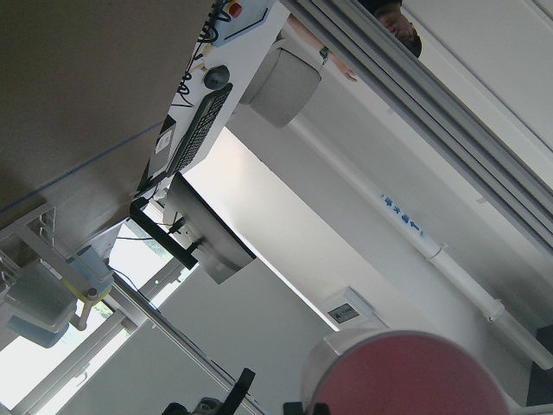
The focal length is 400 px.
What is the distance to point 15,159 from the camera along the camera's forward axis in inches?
20.42

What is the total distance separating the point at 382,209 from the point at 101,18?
2.329 metres

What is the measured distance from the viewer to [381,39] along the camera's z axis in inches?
19.47

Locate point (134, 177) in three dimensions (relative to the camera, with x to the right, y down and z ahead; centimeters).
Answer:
(-33.4, -7.5, 94.2)

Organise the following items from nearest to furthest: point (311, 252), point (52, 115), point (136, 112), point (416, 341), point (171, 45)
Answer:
point (416, 341) < point (52, 115) < point (171, 45) < point (136, 112) < point (311, 252)

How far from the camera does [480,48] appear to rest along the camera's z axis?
214.1 centimetres

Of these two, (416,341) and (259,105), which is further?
(259,105)

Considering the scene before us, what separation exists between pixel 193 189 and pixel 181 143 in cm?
37.3

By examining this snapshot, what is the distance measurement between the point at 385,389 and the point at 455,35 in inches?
93.34

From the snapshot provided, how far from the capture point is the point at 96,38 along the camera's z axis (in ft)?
1.529

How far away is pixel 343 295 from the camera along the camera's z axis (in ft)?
8.794

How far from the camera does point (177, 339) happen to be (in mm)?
1368

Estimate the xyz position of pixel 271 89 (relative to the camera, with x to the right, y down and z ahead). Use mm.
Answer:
(-28, -657, 2194)

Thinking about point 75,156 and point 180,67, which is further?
point 180,67

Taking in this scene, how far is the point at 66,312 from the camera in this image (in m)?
0.671

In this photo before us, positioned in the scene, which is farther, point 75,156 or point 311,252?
point 311,252

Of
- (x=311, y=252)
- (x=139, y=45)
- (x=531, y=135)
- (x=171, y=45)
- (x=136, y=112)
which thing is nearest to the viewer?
(x=139, y=45)

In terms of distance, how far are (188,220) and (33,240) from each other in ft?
1.901

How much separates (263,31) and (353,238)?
157.8 cm

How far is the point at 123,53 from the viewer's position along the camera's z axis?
0.530 metres

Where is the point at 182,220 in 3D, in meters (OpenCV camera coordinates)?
(-0.295, 0.035, 1.261)

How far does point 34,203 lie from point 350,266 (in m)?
2.154

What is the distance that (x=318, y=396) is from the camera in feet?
0.723
